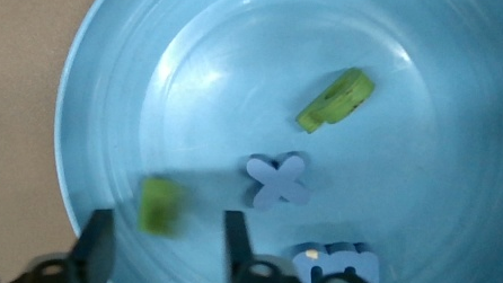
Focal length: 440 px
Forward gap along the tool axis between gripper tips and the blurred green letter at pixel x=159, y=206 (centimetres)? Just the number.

3.1

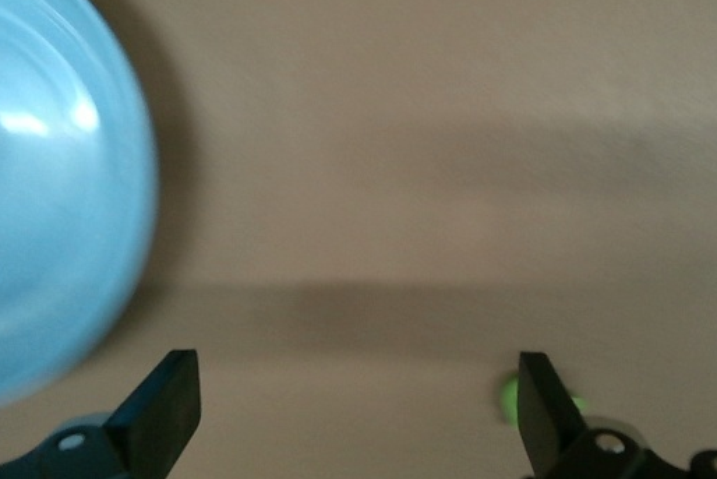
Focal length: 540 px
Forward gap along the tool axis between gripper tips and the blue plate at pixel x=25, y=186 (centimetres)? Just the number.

6.6

